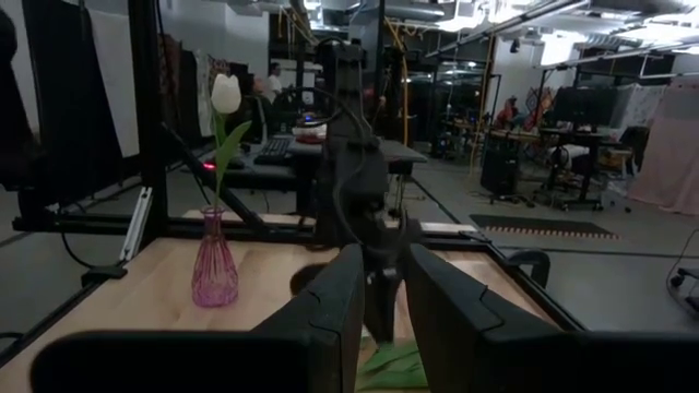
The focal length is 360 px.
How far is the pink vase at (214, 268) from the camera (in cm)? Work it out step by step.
Physical span ≈ 14.3 cm
Edges: (214, 209), (214, 306)
Span in pixels = 306 − 209 = 97 px
Distance from the camera = focal length × physical span ÷ span in pixels = 360 × 14.3 ÷ 97 = 53.1 cm
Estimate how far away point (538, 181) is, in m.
4.872
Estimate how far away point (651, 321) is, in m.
2.039
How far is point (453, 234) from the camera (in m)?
0.852
